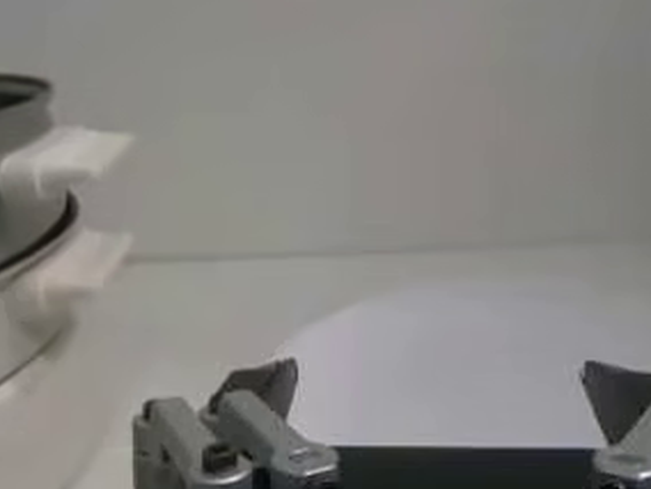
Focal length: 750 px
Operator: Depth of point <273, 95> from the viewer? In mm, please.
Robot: That's 713 mm.
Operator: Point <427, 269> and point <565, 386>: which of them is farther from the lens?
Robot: My answer is point <427, 269>.
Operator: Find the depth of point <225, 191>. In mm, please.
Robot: That's 752 mm.
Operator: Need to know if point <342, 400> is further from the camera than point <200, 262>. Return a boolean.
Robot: false
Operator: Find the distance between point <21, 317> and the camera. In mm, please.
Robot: The camera is 394 mm from point <21, 317>.
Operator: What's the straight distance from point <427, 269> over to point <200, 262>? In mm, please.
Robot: I'd say 227 mm.
